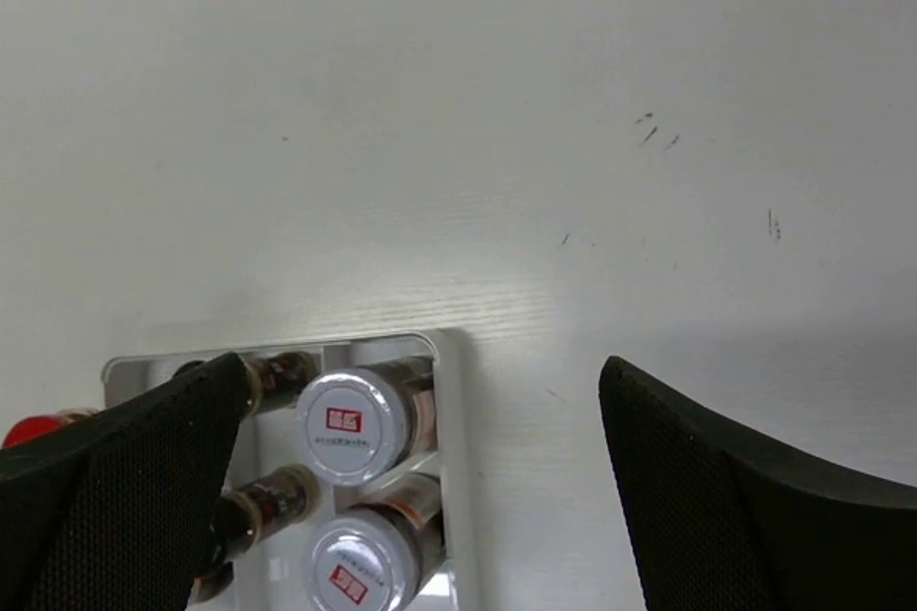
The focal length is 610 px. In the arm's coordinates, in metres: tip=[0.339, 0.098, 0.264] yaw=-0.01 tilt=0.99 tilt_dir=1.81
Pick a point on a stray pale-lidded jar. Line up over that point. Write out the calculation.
Stray pale-lidded jar: pixel (370, 415)
Going straight down, the gripper lands at: (575, 350)
Error right in the picture ~ -0.088 m
Error up in the picture ~ -0.033 m
Picture right, in the arm's axes = (cos(yaw), sin(yaw)) = (cos(-0.01), sin(-0.01)) = (1.000, -0.010)
Picture up, in the arm's axes = (-sin(yaw), cos(yaw)) = (0.010, 1.000)
Move = error right * picture right + error up * picture up = -0.088 * (1.000, -0.010) + (-0.033) * (0.010, 1.000) = (-0.088, -0.032) m
New position = tip + move = (0.339, 0.098) + (-0.088, -0.032) = (0.251, 0.066) m
Length of the move = sqrt((-0.088)**2 + (-0.032)**2) = 0.094 m
Lined up already (within 0.02 m)? 0.094 >= 0.02, so no
